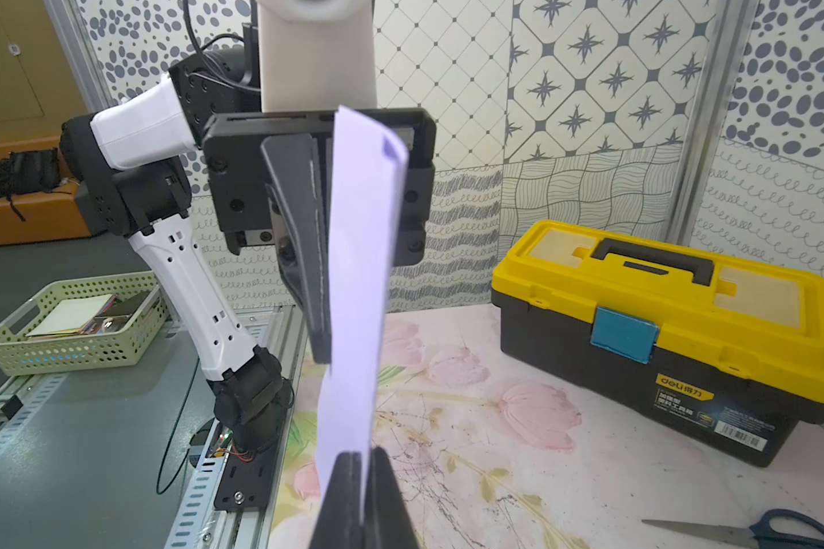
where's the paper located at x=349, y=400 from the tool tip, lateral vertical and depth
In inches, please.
Left by 0.1in, up by 0.7in and forward by 0.2in
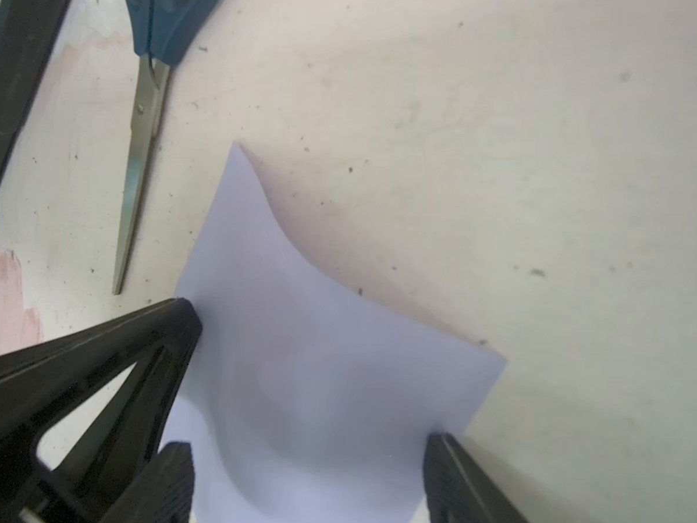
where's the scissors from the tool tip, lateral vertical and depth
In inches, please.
Left by 2.1in, up by 3.6in and forward by 4.2in
